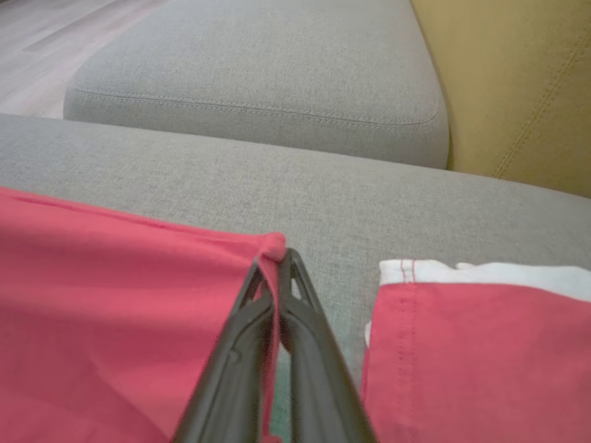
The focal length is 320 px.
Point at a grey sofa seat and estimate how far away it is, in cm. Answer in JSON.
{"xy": [276, 60], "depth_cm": 42.9}
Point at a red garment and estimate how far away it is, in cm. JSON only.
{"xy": [505, 363], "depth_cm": 11.3}
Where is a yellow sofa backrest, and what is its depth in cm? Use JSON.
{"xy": [560, 48], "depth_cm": 27.3}
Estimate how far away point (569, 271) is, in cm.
13.2
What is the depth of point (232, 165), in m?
0.255
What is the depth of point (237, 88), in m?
0.404
